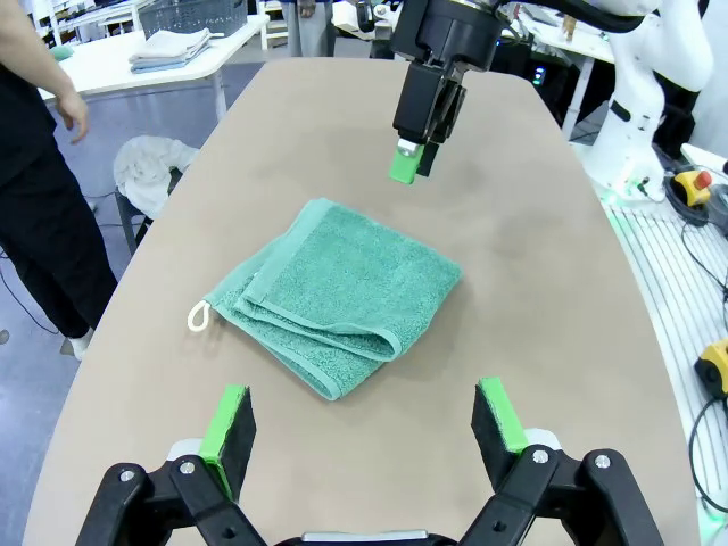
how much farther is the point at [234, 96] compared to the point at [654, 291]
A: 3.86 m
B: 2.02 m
B: 2.02 m
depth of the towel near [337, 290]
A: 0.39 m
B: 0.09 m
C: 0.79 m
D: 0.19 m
A: 0.39 m
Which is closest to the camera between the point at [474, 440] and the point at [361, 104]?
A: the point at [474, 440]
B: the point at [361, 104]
A: the point at [474, 440]
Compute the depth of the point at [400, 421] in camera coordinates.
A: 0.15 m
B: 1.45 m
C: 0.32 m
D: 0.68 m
C: 0.32 m
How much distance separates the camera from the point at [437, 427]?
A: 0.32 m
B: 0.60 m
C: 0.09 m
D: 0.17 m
A: 0.32 m
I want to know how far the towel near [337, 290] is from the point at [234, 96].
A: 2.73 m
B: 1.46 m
A: 2.73 m
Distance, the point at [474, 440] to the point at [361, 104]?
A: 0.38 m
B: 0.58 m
B: 0.58 m
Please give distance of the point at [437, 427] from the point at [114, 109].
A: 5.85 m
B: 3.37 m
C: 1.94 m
B: 3.37 m
